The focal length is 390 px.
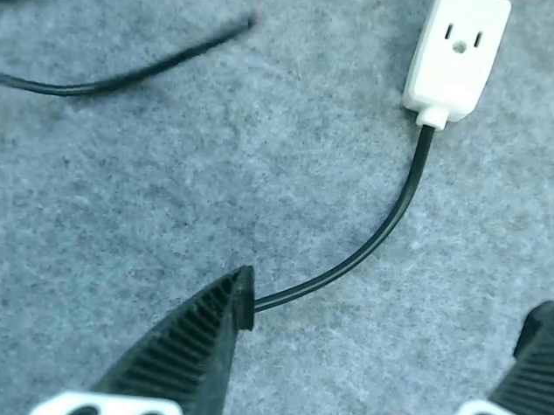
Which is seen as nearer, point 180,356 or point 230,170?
point 180,356

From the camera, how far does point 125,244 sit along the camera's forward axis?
0.159 metres

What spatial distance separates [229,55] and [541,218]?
0.507ft

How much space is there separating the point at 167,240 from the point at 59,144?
6.0cm

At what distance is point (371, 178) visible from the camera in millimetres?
169

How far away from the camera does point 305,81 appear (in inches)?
6.97

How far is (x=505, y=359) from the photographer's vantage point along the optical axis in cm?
15.8

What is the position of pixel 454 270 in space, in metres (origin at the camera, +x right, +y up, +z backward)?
(0.074, -0.026, -0.163)

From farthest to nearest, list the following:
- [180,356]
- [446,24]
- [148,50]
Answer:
1. [148,50]
2. [446,24]
3. [180,356]

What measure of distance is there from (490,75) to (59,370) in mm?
218

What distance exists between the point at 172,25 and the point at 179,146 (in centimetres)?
5.7

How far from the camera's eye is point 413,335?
158 millimetres

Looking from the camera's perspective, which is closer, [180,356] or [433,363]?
[180,356]

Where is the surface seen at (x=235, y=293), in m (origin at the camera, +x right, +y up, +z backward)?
(-0.012, -0.025, -0.116)

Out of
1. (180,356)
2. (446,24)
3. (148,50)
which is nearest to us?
(180,356)

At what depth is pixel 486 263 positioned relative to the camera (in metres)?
0.164

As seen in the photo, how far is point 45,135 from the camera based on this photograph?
0.166 m

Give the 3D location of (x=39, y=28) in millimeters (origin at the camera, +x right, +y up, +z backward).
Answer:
(-104, 79, -175)

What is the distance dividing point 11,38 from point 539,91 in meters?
0.238

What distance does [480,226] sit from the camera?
167mm

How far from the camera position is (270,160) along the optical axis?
168 mm

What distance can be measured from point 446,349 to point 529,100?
119mm
